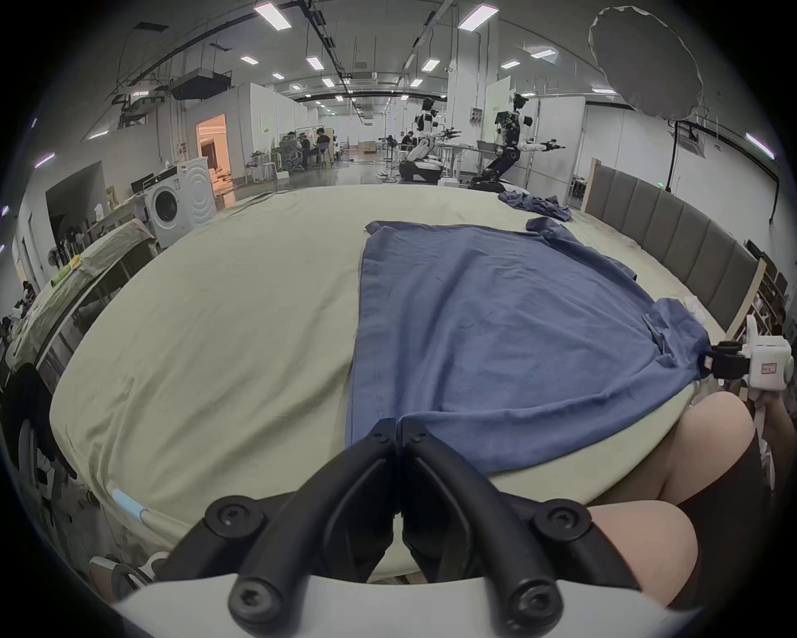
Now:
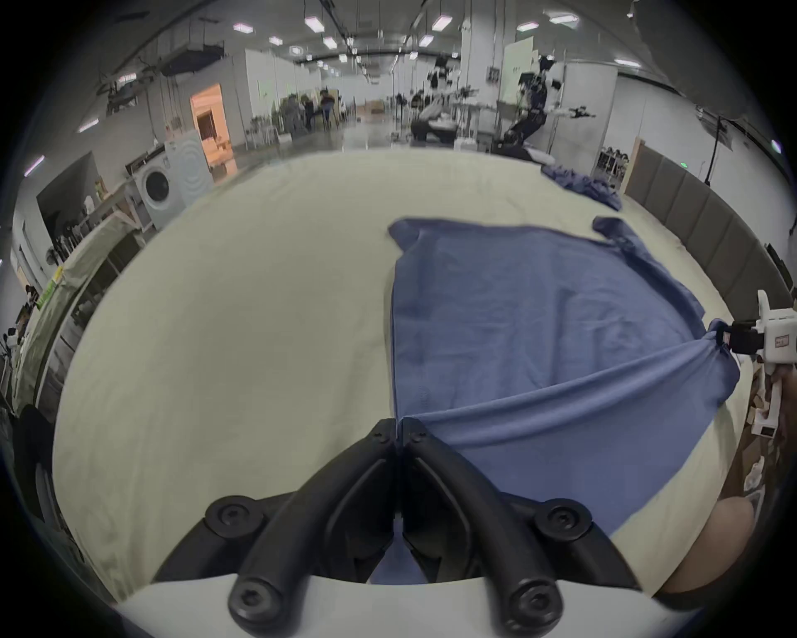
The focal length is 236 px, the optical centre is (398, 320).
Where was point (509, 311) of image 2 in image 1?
[433, 257]
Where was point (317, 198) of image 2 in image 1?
[319, 212]
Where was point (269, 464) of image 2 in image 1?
[283, 310]
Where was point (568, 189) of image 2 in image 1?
[519, 207]
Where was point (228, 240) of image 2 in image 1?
[255, 233]
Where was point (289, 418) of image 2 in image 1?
[299, 293]
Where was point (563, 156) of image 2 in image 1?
[539, 189]
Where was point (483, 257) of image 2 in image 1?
[424, 238]
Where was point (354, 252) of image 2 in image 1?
[343, 236]
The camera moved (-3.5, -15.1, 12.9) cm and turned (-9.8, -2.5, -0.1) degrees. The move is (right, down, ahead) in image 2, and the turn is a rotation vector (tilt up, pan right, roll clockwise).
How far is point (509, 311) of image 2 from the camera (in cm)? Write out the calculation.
Match in image 1: (433, 257)
Lens distortion: too large to triangulate
Depth: about 21.1 cm
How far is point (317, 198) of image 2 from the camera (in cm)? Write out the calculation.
Match in image 1: (319, 212)
Lens distortion: too large to triangulate
Depth: about 39.3 cm
